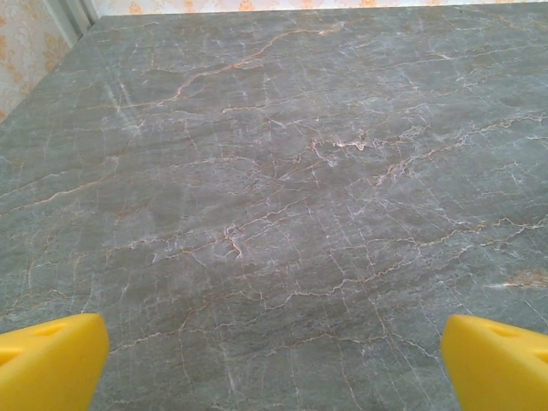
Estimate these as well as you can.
Between the grey veined stone-patterned table located at column 274, row 172 and pixel column 30, row 381, the nearer to the camera turns out to be pixel column 30, row 381.
The estimated depth of pixel column 223, row 312 from the camera is 0.168 meters.
From where the picture was taken, pixel column 323, row 29 is about 0.337 meters away.
The estimated depth of pixel column 416, row 104 from the camera is 0.252 meters.
